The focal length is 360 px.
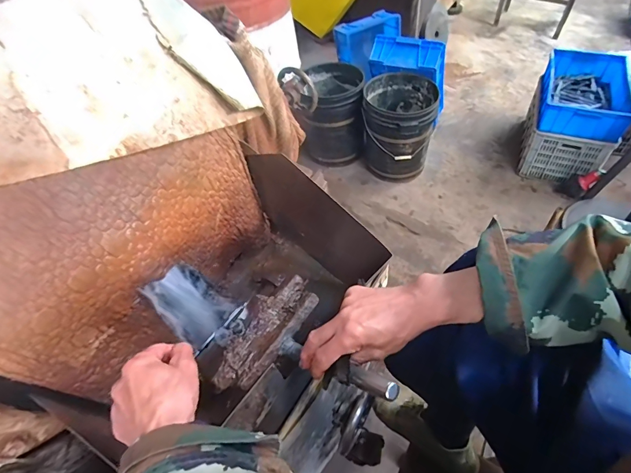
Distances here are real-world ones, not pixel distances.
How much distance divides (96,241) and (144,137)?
0.478ft

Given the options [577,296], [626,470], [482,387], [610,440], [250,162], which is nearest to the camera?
[626,470]

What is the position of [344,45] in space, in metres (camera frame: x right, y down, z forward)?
(0.177, -1.078, 1.999)

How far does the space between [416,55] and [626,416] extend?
1802mm

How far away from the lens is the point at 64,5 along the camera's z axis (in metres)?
0.48

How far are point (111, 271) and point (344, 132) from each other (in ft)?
5.07

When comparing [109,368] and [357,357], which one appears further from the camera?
[109,368]

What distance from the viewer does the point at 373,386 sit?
0.36 metres

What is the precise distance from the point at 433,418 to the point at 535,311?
437 mm

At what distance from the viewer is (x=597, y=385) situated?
1.097 feet

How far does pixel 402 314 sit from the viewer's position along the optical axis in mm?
377

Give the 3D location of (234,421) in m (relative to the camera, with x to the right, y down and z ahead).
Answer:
(-0.088, 0.207, 0.410)

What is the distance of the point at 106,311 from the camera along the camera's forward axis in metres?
0.51

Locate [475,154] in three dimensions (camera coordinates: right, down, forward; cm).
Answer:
(96.0, -49.1, 202.0)

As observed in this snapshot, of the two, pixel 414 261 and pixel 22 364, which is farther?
pixel 414 261

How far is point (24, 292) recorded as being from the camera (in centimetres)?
42.0

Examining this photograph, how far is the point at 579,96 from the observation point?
1707 millimetres

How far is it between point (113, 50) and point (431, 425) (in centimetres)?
76.9

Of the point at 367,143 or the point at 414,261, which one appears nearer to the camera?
the point at 414,261

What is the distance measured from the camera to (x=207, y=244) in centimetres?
64.9

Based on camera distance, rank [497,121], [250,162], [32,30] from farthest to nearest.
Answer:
[497,121] → [250,162] → [32,30]

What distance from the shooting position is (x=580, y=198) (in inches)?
64.43

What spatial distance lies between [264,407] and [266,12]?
1.80 m
